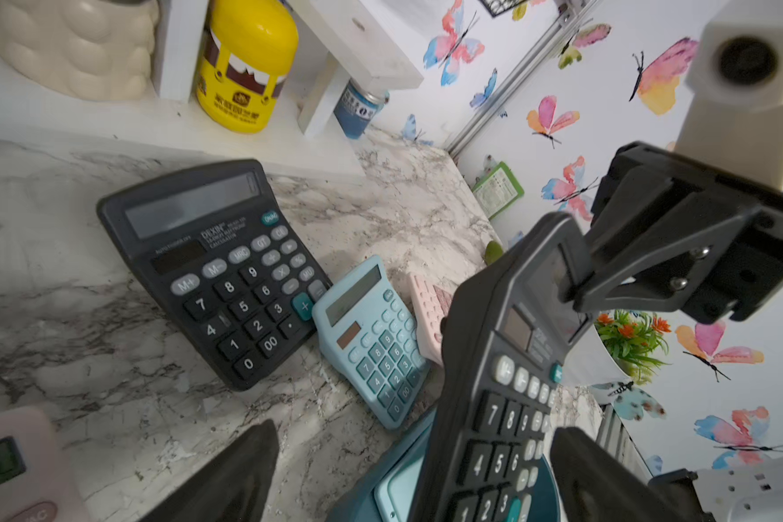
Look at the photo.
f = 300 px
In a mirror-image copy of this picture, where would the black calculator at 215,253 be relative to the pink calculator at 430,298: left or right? Right
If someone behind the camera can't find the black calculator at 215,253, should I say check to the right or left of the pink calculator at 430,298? Left
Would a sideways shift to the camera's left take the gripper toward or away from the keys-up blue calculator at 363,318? Toward
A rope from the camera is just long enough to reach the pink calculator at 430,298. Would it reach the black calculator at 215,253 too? Yes
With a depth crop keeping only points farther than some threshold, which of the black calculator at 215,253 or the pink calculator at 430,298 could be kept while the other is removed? The pink calculator
